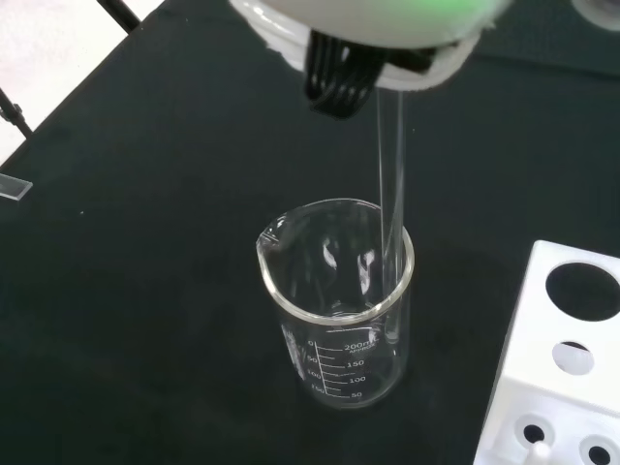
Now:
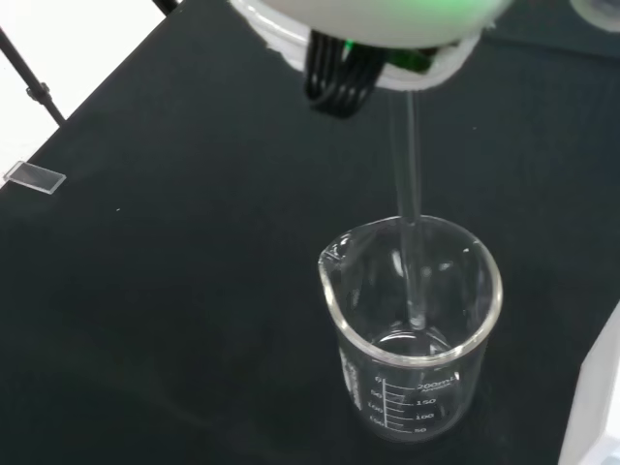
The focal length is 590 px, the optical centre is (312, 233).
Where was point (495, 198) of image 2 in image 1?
[431, 191]
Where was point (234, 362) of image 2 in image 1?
[191, 346]
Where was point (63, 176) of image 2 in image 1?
[30, 184]
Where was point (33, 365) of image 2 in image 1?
[1, 357]
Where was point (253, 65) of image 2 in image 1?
[211, 77]
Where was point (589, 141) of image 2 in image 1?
[516, 138]
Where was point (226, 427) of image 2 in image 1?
[182, 404]
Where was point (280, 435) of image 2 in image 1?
[232, 409]
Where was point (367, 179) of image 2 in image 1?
[316, 178]
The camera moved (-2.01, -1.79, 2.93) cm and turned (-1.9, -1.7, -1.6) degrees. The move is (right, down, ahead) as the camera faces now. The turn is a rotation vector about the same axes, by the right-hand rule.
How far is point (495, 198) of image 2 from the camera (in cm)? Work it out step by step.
Same point in image 1: (431, 191)
Lens distortion: small
Without the rotation = (431, 191) rotated by (1.9, 1.7, 1.6) degrees = (451, 175)
Disparity in x = 451 − 495 = -44 px
Pixels from centre = 451 − 312 = 139 px
Depth = (focal length × move right − pixels from centre × move ahead) ÷ disparity = (590 × (-2.01) − 139 × 2.93) ÷ (-44) = (-1185.9 − 407.27) ÷ (-44) = -1593.17 ÷ (-44) = 36.2 cm
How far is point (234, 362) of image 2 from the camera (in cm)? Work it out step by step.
Same point in image 1: (191, 346)
Lens distortion: small
Without the rotation = (191, 346) rotated by (1.9, 1.7, 1.6) degrees = (207, 322)
Disparity in y = 322 − 362 = -40 px
Pixels from centre = 322 − 233 = 89 px
Depth = (focal length × move down − pixels from centre × move ahead) ÷ disparity = (590 × (-1.79) − 89 × 2.93) ÷ (-40) = (-1056.1 − 260.77) ÷ (-40) = -1316.87 ÷ (-40) = 32.9 cm
